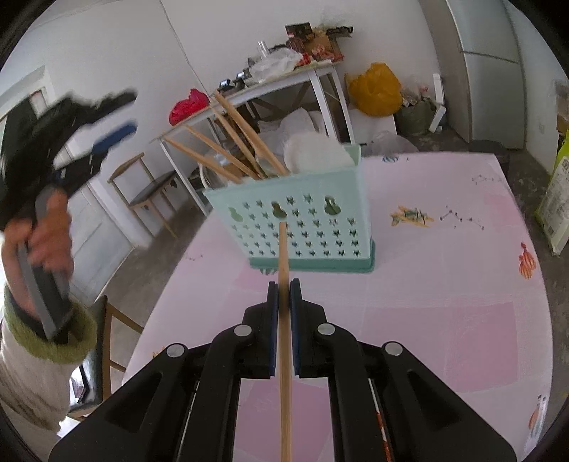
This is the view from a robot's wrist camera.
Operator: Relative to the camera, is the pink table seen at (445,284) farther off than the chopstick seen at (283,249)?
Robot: Yes
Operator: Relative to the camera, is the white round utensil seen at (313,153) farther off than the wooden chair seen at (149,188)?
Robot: No
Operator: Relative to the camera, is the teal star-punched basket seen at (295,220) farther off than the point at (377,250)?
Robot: No
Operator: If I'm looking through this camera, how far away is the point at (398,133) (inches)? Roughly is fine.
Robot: Around 56 in.
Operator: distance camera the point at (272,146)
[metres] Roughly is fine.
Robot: It's roughly 1.42 m from the lens.
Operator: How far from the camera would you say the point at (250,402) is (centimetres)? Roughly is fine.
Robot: Close to 18 cm.
